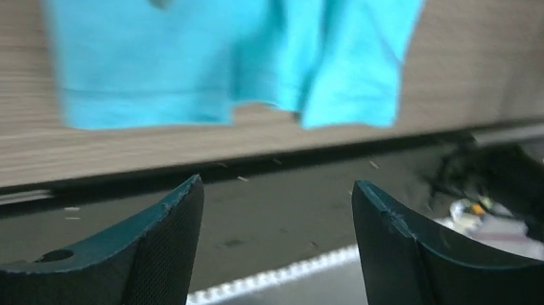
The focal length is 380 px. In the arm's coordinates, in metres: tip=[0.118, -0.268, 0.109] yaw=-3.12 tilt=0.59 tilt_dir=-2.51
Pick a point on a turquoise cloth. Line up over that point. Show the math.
Turquoise cloth: at (186, 16)
Spot straight below the gripper: (204, 102)
Offset right in the picture ≈ -0.004 m
Offset up in the picture ≈ 0.048 m
Picture right, in the arm's axes = (cos(yaw), sin(yaw)) = (cos(-3.12), sin(-3.12)) = (-1.000, -0.022)
Picture up, in the arm's axes = (-sin(yaw), cos(yaw)) = (0.022, -1.000)
Move = offset right × picture right + offset up × picture up = -0.004 × (-1.000, -0.022) + 0.048 × (0.022, -1.000) = (0.005, -0.048) m
Goal = tip + move = (0.118, -0.268) + (0.005, -0.048) = (0.123, -0.316) m
Length of the move = √(0.005² + (-0.048)²) = 0.048 m
Lined up already (within 0.02 m)? 0.048 ≥ 0.02, so no
